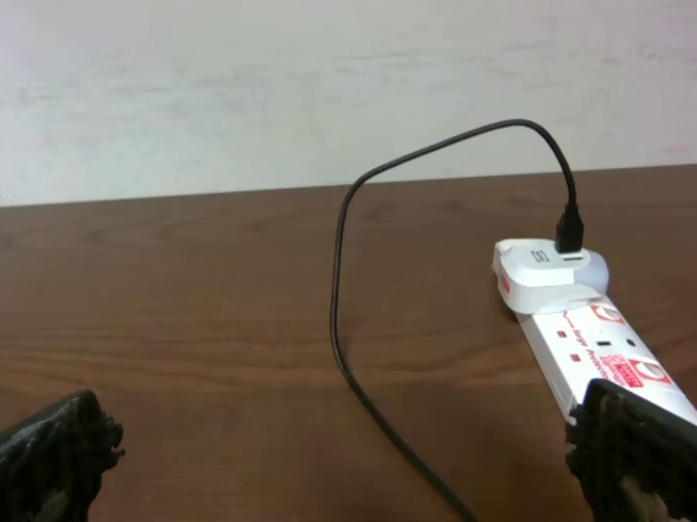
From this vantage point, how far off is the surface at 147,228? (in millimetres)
About 544mm from the camera.

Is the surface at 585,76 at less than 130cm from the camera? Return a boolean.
true

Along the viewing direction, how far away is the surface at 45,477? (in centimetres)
That's 7.0cm.

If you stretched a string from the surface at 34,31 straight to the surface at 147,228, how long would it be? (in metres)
My estimate is 0.260m.

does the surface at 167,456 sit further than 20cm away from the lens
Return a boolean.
true

